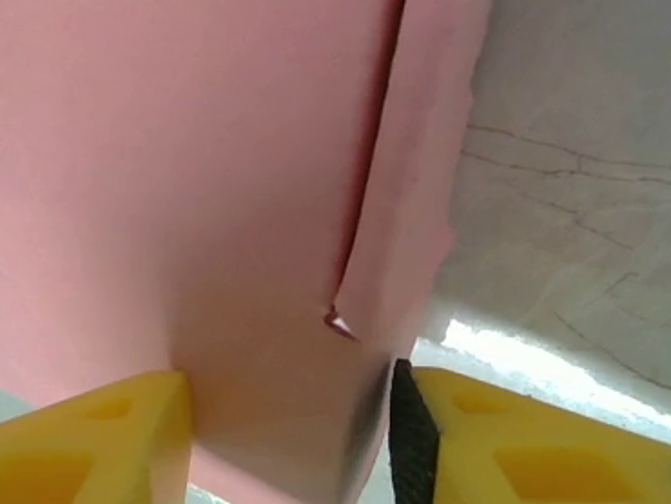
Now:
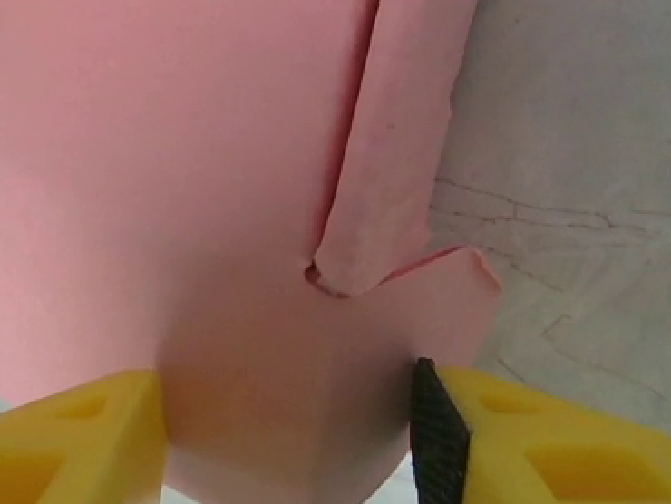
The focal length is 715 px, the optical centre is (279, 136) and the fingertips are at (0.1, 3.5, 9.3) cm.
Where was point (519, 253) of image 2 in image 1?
[583, 209]
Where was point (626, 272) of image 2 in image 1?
out of view
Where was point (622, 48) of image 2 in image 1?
out of view
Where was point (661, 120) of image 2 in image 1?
out of view
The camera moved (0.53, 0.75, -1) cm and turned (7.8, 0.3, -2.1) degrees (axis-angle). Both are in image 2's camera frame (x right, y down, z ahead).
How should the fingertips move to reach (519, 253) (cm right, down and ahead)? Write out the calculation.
Match in image 1: (583, 209)
Lens distortion: small
Corrected for the turn = (583, 209) rotated by (-7.8, -0.3, 2.1) degrees = (581, 320)
Shift in y = 320 - 253 = 67 px
Pixels from centre = 320 - 136 = 184 px
Depth = (focal length · move down - pixels from centre · move ahead) / shift = (715 · 0.75 - 184 · (-1)) / 67 = (536.25 - (-184)) / 67 = 720.25 / 67 = 10.8 cm
Right of the camera = (x - centre x) · depth / focal length = (519 - 279) · 10.8 / 715 = 3.6 cm
Down from the camera = (y - centre y) · depth / focal length = (253 - 136) · 10.8 / 715 = 1.8 cm
From the fingertips = (right, down, depth) - fingertips = (3.6, 1.8, 10.8) - (0.1, 3.5, 9.3) = (3.5, -1.7, 1.5) cm
Is that point where the fingertips would close? no
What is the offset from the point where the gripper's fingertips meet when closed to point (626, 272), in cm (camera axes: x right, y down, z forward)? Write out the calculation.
Match in image 1: out of view, so can't triangulate
Depth by eye ≈ 10.0 cm
Right of the camera = (x - centre x) · depth / focal length = (626 - 279) · 10.0 / 715 = 4.9 cm
Down from the camera = (y - centre y) · depth / focal length = (272 - 136) · 10.0 / 715 = 1.9 cm
From the fingertips = (right, down, depth) - fingertips = (4.9, 1.9, 10.0) - (0.1, 3.5, 9.3) = (4.8, -1.6, 0.7) cm
Is that point where the fingertips would close? maybe
